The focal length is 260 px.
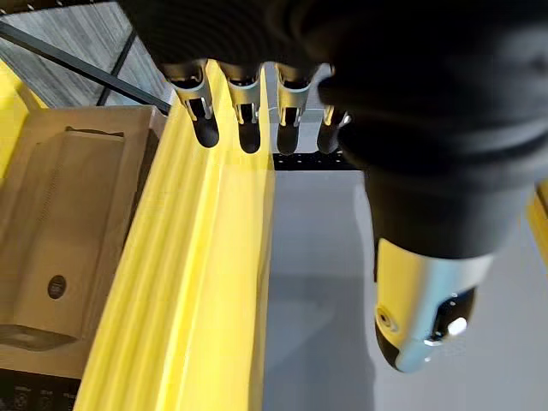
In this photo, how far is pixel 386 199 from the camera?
6.6 cm

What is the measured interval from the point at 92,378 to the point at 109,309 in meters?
0.038

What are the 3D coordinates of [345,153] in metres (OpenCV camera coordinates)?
(0.017, -0.016, 0.069)

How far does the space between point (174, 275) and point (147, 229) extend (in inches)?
1.77

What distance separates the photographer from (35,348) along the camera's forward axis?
0.357 meters

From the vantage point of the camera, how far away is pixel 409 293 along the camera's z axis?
8.4cm

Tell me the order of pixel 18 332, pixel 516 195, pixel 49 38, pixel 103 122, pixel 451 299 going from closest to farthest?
pixel 516 195
pixel 451 299
pixel 18 332
pixel 103 122
pixel 49 38

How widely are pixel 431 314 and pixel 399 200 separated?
0.159 feet

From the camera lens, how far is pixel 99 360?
15.5 cm

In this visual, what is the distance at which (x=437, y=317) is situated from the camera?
87 mm

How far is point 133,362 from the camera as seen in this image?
15.0 centimetres

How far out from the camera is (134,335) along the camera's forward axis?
0.158 metres

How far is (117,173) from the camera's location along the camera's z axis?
0.431 metres

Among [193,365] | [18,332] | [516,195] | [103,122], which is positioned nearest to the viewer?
[516,195]

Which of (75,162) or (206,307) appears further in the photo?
(75,162)

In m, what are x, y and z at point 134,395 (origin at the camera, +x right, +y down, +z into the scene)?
(-0.079, 0.099, 0.141)

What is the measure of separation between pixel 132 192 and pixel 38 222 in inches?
6.29

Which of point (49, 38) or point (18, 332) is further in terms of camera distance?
point (49, 38)

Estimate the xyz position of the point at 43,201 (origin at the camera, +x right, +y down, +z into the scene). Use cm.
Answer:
(-39.2, -1.9, 42.7)

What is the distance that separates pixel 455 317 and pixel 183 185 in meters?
0.187

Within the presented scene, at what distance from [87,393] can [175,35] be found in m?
0.187

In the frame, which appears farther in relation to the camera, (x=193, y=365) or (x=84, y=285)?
(x=84, y=285)

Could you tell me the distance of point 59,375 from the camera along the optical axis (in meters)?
0.343
